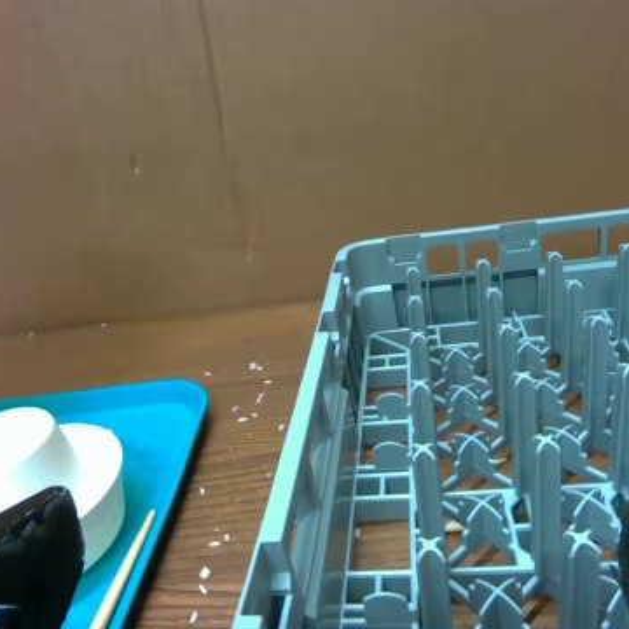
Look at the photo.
Query: How far should you strafe to line up with the grey rack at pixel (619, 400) (mm)? Roughly is fine.
Result: 138 right
Query: Please report the left/right offset of the teal tray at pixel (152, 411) from the gripper. Answer in mm. Roughly is fine.
Result: 166 left
Query: In the approach direction, what's the distance between the fingertips and the grey rack (mm)? Roughly is fine. Leave out the unit.
Result: 173
Query: How far does the hand need to go straight ahead to be even with the teal tray (mm)? Roughly is fine. Leave out the unit.
Result: 325
